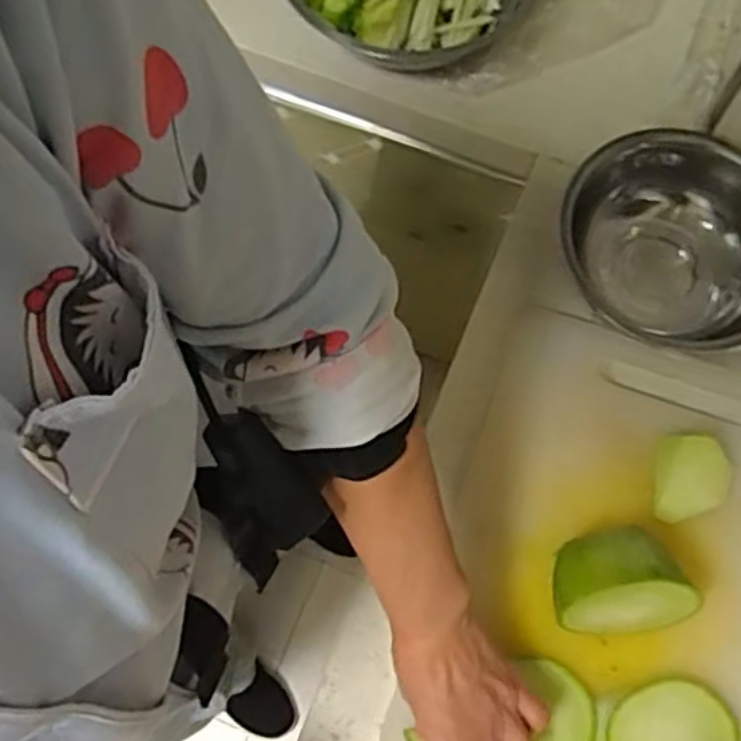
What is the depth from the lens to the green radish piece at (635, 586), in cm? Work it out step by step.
Opposite edges: (551, 592), (699, 592)
True span across the view ≈ 10.0 cm
Apparent span = 699 - 551 = 148 px
Focal length ≈ 800 px
Depth = focal length × true span / apparent span = 800 × 10.0 / 148 = 54.1 cm
